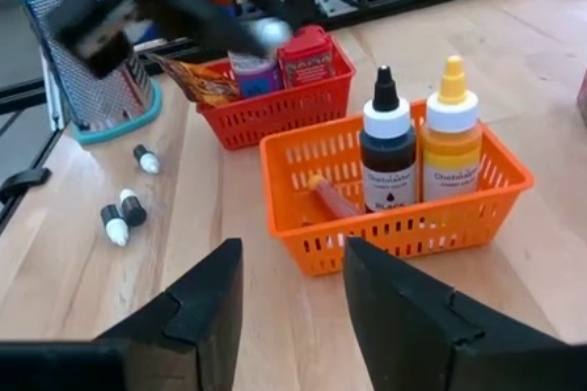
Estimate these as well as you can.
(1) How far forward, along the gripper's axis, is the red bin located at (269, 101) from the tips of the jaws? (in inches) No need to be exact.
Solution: About 12 inches along the axis.
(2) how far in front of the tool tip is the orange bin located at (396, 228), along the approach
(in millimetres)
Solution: I'd say 133 millimetres.
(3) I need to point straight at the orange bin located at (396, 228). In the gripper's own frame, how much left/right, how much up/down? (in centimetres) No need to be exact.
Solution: Move the gripper 8 centimetres to the right and 6 centimetres down.
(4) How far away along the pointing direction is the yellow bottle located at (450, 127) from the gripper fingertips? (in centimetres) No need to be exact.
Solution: That'd be 14 centimetres.
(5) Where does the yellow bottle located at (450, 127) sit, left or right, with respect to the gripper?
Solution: right
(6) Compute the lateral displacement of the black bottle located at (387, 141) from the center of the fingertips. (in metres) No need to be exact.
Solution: Close to 0.07 metres to the right.
